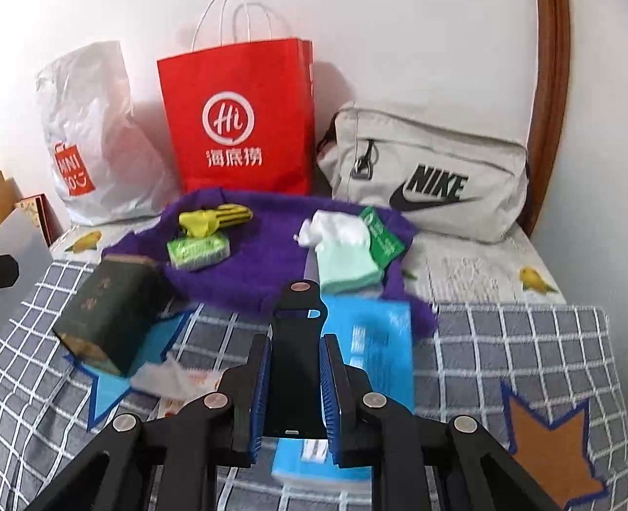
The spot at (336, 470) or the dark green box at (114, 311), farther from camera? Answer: The dark green box at (114, 311).
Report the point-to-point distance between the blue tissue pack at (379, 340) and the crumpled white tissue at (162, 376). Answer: Approx. 0.193 m.
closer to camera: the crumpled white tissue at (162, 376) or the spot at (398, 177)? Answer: The crumpled white tissue at (162, 376).
